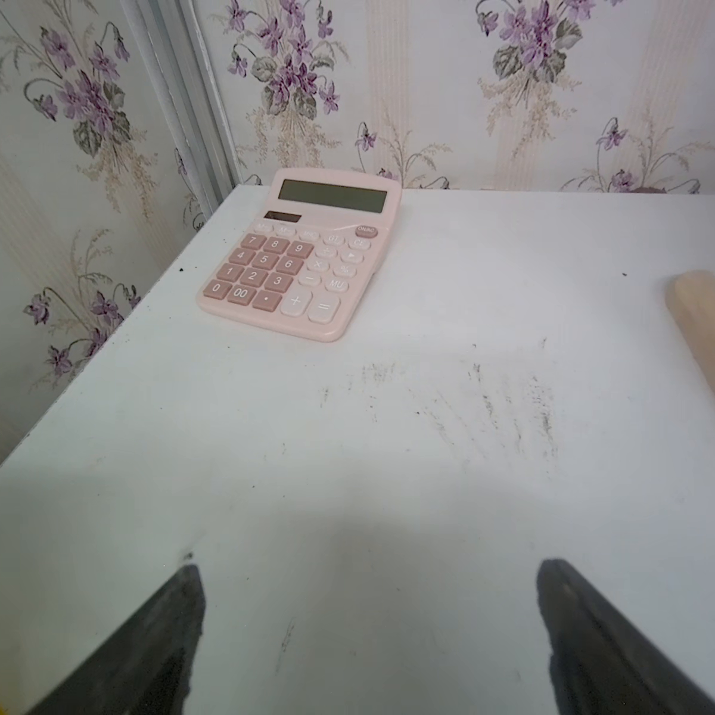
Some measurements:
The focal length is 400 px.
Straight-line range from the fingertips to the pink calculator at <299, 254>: 248 mm.
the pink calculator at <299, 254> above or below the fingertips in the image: Above.
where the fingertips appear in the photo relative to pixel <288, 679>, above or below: Above.
